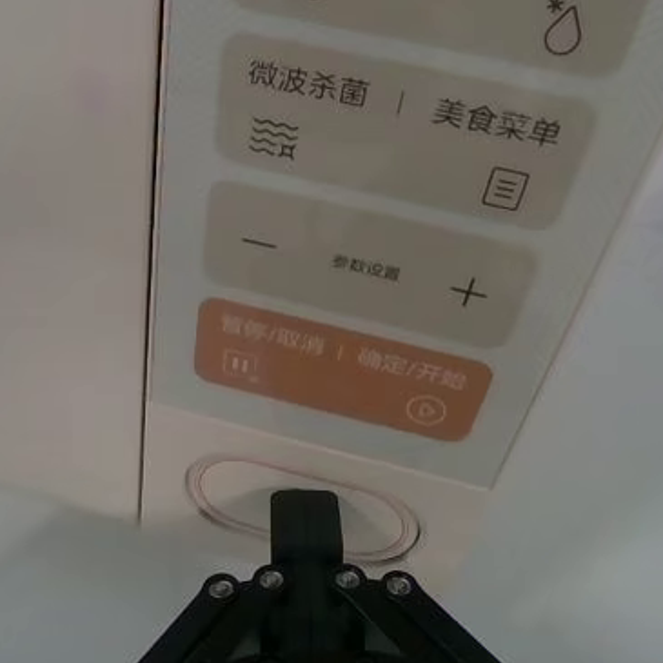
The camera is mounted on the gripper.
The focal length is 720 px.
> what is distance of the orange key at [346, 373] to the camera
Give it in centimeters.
I'd estimate 14.4 centimeters.
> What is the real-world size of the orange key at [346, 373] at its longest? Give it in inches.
Somewhere around 2.3 inches.
